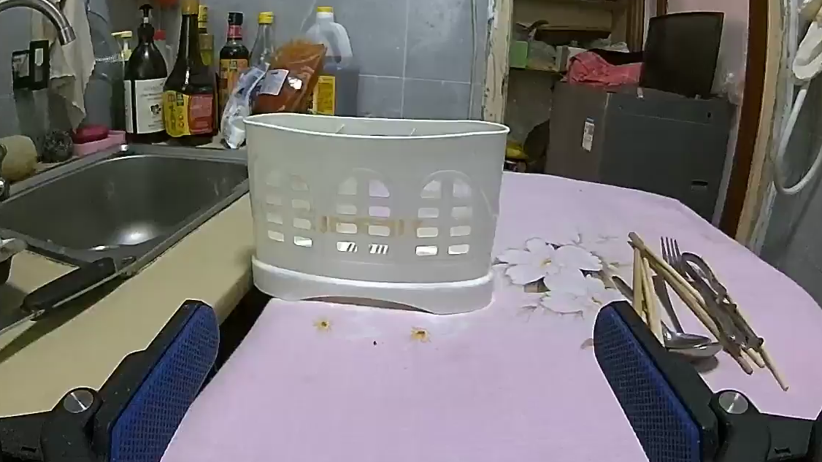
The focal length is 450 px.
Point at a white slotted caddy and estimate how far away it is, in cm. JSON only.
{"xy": [376, 218], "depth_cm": 29.4}
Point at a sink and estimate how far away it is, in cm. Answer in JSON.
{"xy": [123, 196], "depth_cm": 66.6}
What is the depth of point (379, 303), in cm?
31.1
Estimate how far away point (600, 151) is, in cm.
122.7
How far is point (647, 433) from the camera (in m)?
0.073
